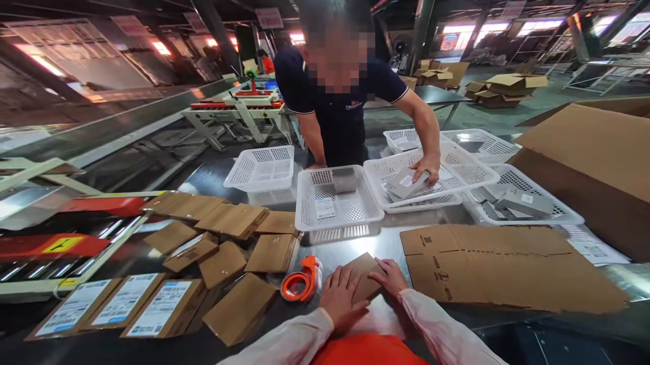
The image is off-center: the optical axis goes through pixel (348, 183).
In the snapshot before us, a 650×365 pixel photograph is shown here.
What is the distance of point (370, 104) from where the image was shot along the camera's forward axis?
7.250 ft

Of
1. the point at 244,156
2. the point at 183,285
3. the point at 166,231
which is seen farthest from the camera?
the point at 244,156

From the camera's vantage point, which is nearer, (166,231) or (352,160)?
(166,231)

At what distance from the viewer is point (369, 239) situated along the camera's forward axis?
2.006 metres

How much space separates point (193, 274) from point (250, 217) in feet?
1.099

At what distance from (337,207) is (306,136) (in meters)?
0.481

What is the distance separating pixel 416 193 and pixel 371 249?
5.668ft

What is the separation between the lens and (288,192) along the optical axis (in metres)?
0.886

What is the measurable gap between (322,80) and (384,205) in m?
0.574

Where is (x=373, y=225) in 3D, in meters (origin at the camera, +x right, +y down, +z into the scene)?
(0.102, 0.231, 0.671)

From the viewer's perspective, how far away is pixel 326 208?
0.727 m

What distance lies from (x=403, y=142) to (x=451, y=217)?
2.279ft

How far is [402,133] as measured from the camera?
43.71 inches

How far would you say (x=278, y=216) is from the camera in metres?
0.616

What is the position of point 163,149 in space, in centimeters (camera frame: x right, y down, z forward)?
(-289.2, -72.4, 250.9)

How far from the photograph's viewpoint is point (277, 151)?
1018 mm

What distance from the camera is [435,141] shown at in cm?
61.6

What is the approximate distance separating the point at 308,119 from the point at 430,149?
1.829 feet

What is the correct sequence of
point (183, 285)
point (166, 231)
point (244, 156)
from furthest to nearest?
point (244, 156) > point (166, 231) > point (183, 285)

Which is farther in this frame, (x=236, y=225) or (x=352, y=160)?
(x=352, y=160)

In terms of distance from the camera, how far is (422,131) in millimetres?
622

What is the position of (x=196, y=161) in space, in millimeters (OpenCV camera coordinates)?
(-2305, -457, 2426)
